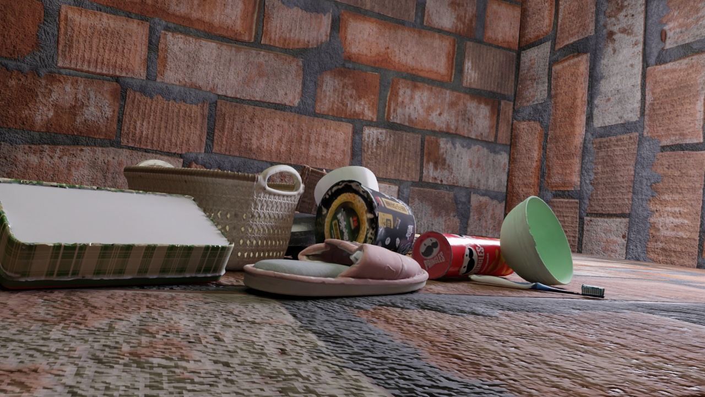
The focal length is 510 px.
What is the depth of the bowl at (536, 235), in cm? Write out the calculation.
Edges: (536, 196), (536, 282)
Real span across the view ~ 14.2 cm
Span in the image = 282 - 196 = 86 px
Depth = focal length * real span / span in the image = 510 * 14.2 / 86 = 84.2 cm
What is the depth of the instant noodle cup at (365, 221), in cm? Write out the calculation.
Edges: (316, 209), (415, 222)
Real span across the view ~ 15.5 cm
Span in the image = sqrt((415 - 316)**2 + (222 - 209)**2) = 100 px
Depth = focal length * real span / span in the image = 510 * 15.5 / 100 = 79.0 cm
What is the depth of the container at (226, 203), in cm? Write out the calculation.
Edges: (128, 188), (303, 189)
Real span across the view ~ 25.1 cm
Span in the image = sqrt((303 - 128)**2 + (189 - 188)**2) = 175 px
Depth = focal length * real span / span in the image = 510 * 25.1 / 175 = 73.1 cm
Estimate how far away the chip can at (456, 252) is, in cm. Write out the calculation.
Edges: (412, 255), (500, 252)
Real span across the view ~ 14.7 cm
Span in the image = sqrt((500 - 412)**2 + (255 - 252)**2) = 88 px
Depth = focal length * real span / span in the image = 510 * 14.7 / 88 = 85.2 cm
